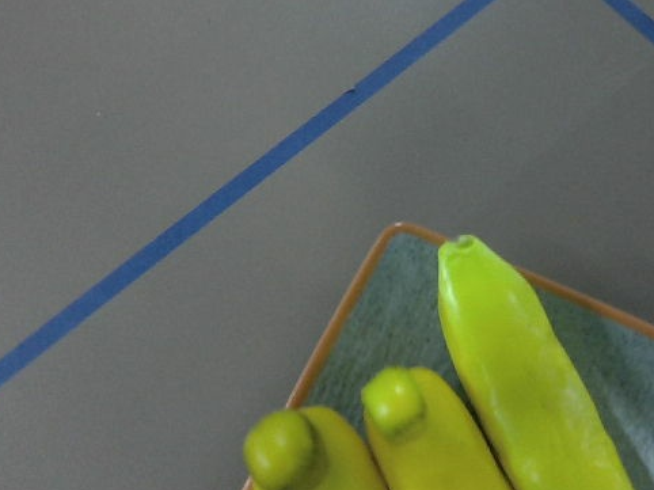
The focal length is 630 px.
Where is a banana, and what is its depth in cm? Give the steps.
Pixel: (441, 473)
Endpoints: (387, 481), (479, 431)
Size in pixels = √((479 - 387)² + (481 - 431)²) = 105 px
Physical size ≈ 3.1 cm
Depth = focal length · physical size / size in pixels = 630 · 3.1 / 105 = 18.6 cm
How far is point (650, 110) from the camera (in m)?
0.305
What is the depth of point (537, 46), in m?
0.317
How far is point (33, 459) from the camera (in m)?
0.262
